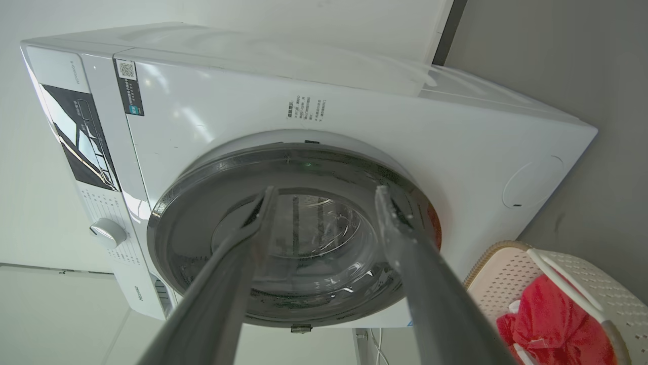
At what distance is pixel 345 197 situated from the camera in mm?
364

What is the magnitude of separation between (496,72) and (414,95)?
46.3 cm

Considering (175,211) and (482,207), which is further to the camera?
(482,207)

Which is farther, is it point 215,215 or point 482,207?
point 482,207

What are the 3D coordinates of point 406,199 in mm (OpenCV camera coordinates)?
(123, 27, 360)

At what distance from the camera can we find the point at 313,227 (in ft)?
1.74

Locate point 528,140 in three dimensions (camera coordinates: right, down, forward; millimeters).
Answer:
(343, -68, 400)

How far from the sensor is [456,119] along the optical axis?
1.198 feet

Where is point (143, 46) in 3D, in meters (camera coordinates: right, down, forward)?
(-0.249, -0.188, 0.337)

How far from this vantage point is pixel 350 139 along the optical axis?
0.36m

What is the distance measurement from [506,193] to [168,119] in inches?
22.68

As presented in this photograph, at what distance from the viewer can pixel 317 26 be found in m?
0.79

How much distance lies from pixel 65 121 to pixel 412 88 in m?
0.50

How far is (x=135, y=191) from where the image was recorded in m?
0.39

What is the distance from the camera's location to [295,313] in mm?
567

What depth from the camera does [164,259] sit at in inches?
15.65

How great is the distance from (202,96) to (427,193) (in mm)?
379

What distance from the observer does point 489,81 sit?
0.65 m

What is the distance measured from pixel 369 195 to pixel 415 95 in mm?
156

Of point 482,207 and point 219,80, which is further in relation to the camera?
point 482,207

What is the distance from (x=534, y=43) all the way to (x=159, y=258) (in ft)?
2.83
